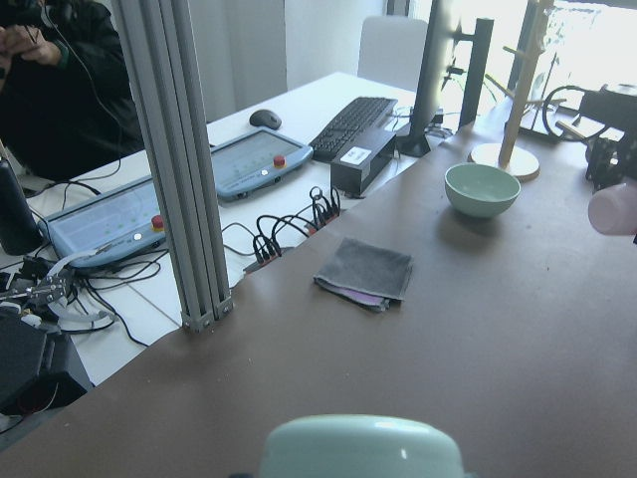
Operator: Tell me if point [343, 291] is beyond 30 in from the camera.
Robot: no
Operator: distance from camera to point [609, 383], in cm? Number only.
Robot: 49.8
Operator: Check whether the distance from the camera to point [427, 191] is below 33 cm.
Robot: no
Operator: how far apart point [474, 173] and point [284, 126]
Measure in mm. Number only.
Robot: 481
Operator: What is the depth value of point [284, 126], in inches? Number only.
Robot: 42.1
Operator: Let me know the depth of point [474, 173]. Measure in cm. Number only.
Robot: 75.9
